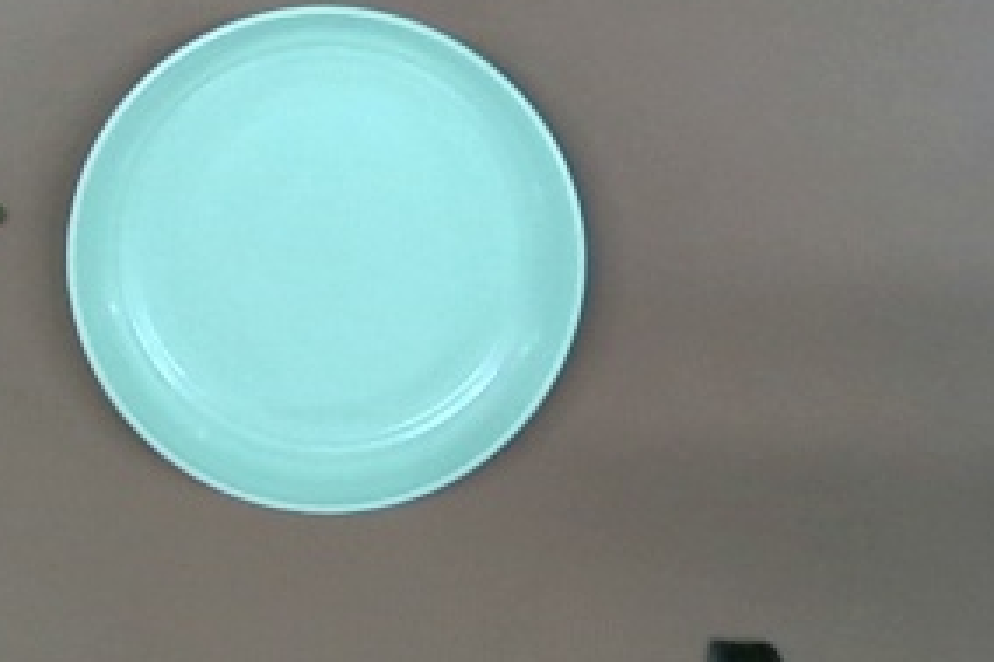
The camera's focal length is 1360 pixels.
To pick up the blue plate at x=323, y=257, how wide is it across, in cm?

About 19.8 cm

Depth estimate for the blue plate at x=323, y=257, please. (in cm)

About 54.4 cm

